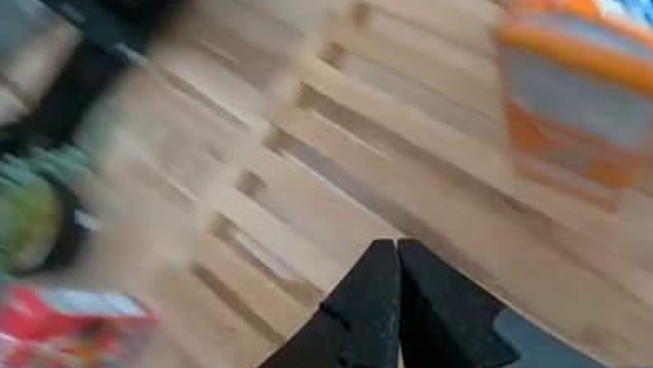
From the camera's point of view, how much farther is pixel (73, 42) than pixel (358, 216)? 0.344m
Which of pixel (135, 269) or pixel (319, 329) is the shorter distance from the camera? pixel (319, 329)
Which is at less depth: pixel (58, 352) or pixel (15, 186)? pixel (58, 352)
Could you work out the distance between pixel (319, 329) and pixel (73, 42)? 0.627m
Checking: how far is pixel (67, 259) from my camera right now? 0.522m
Estimate how far pixel (15, 186) lies from pixel (67, 259) in the physical scene. 0.082m
